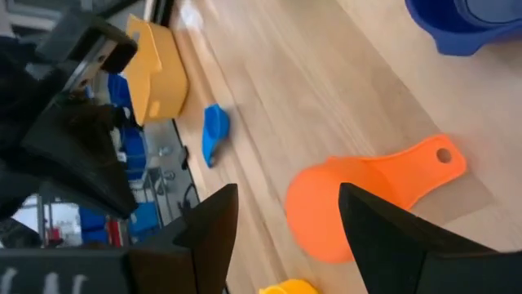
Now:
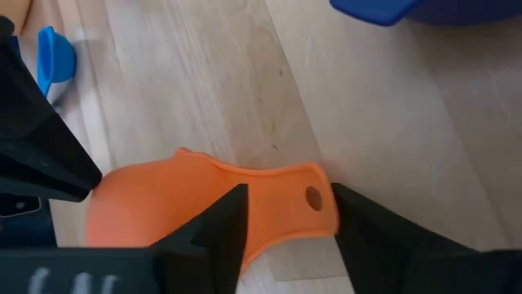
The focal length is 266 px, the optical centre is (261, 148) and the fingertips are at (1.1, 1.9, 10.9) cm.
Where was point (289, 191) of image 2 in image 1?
[424, 158]
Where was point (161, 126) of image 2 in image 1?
[310, 148]
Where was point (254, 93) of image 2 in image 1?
[382, 109]
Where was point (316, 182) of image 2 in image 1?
[444, 144]
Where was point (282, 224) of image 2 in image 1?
[425, 181]
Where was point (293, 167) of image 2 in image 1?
[424, 141]
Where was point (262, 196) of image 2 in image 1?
[405, 168]
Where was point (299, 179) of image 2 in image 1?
[430, 147]
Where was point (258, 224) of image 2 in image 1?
[406, 187]
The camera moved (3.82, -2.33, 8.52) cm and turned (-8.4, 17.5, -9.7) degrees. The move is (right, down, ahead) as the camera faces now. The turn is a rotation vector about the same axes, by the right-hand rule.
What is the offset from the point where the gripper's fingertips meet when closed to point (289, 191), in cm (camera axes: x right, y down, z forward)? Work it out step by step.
In image 1: (424, 158)
Lens distortion: small
Corrected for the turn = (424, 158) rotated by (8.4, -17.5, 9.7) degrees = (327, 138)
Disparity in y = 138 - 191 = -53 px
Pixels from centre = 138 - 148 = -10 px
Depth = (focal length * move down - pixels from centre * move ahead) / disparity = (266 * (-2.33) - (-10) * 8.52) / (-53) = (-619.78 - (-85.2)) / (-53) = -534.58 / (-53) = 10.1 cm
Right of the camera = (x - centre x) * depth / focal length = (289 - 261) * 10.1 / 266 = 1.1 cm
Down from the camera = (y - centre y) * depth / focal length = (191 - 148) * 10.1 / 266 = 1.6 cm
Offset = (right, down, depth) - fingertips = (1.1, 1.6, 10.1) - (1.1, 1.9, 10.9) = (0.0, -0.3, -0.8) cm
Between the fingers? yes
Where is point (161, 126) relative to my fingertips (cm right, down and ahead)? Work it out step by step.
In image 1: (310, 148)
Lens distortion: small
Corrected for the turn = (310, 148) rotated by (8.4, -17.5, 9.7) degrees = (231, 110)
Disparity in x = 231 - 161 = 70 px
Pixels from centre = 231 - 261 = -30 px
Depth = (focal length * move right - pixels from centre * move ahead) / disparity = (266 * 3.82 - (-30) * 8.52) / 70 = (1016.12 - (-255.6)) / 70 = 1271.72 / 70 = 18.2 cm
Right of the camera = (x - centre x) * depth / focal length = (161 - 261) * 18.2 / 266 = -6.8 cm
Down from the camera = (y - centre y) * depth / focal length = (126 - 148) * 18.2 / 266 = -1.5 cm
Offset = (right, down, depth) - fingertips = (-6.8, -1.5, 18.2) - (1.1, 1.9, 10.9) = (-7.9, -3.4, 7.3) cm
Between the fingers? no
